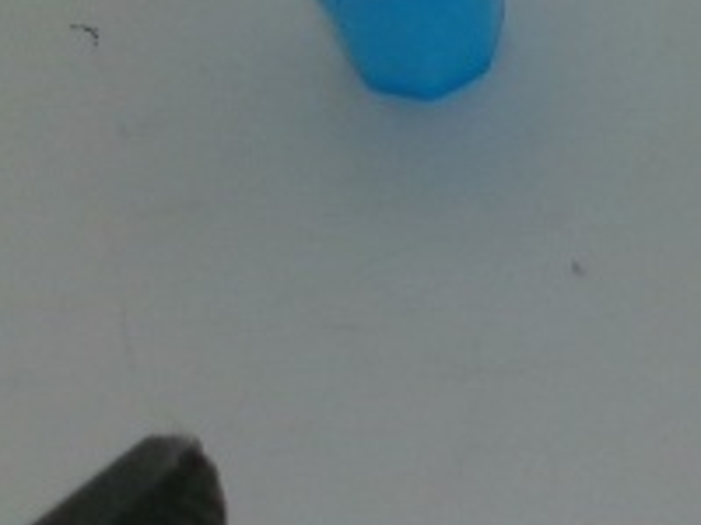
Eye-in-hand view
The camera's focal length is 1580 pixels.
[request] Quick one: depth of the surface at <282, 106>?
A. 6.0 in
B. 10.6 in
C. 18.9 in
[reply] C. 18.9 in
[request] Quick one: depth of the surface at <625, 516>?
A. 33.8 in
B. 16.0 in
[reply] B. 16.0 in
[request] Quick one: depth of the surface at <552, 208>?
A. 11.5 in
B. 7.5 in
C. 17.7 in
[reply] C. 17.7 in
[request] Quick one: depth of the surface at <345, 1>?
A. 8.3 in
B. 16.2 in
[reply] B. 16.2 in
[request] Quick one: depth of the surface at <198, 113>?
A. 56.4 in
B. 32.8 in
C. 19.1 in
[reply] C. 19.1 in
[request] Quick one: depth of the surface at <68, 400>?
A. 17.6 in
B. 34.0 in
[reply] A. 17.6 in
